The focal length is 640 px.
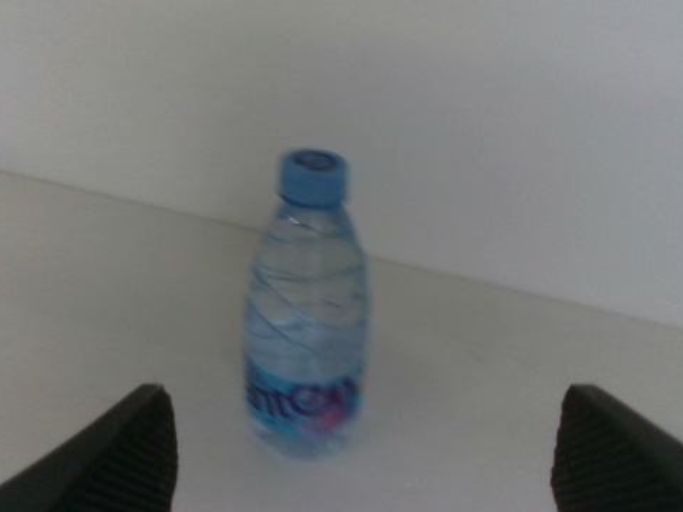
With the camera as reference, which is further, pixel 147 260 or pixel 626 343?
pixel 147 260

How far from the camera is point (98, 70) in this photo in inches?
20.99

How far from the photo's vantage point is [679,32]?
0.394 metres

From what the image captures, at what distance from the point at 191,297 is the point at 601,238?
30.6 cm

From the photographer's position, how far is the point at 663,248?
1.531 feet

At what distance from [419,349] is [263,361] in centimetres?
15.4

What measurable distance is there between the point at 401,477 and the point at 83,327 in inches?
9.32

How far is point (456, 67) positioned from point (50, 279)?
0.333 meters

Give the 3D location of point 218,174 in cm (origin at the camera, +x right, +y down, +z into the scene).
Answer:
(-10.5, -7.0, 55.0)

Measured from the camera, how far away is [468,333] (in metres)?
0.472

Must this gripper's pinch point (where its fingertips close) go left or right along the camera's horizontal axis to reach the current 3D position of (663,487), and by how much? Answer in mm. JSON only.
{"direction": "right", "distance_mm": 36}

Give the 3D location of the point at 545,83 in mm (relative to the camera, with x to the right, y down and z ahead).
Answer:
(136, -115, 432)

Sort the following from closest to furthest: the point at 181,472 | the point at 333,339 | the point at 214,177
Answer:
1. the point at 333,339
2. the point at 181,472
3. the point at 214,177

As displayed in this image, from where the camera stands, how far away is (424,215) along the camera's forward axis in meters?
0.510

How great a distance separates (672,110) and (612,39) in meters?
0.061

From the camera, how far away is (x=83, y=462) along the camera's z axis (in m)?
0.086

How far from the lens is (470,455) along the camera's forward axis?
1.232 ft

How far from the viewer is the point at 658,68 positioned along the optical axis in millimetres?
407

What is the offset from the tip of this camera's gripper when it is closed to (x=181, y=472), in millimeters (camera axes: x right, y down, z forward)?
(-92, 86, 230)

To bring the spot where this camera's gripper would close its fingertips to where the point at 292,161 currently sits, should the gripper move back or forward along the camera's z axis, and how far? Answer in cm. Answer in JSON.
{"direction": "forward", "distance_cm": 17.5}

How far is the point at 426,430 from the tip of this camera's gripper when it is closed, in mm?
285

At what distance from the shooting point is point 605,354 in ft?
1.525

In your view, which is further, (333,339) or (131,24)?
(131,24)

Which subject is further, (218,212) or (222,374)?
(218,212)

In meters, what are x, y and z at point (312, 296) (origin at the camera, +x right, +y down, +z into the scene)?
(-0.014, 0.019, 0.308)

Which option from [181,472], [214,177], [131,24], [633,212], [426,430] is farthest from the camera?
[214,177]

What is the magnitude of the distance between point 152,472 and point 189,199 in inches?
19.18
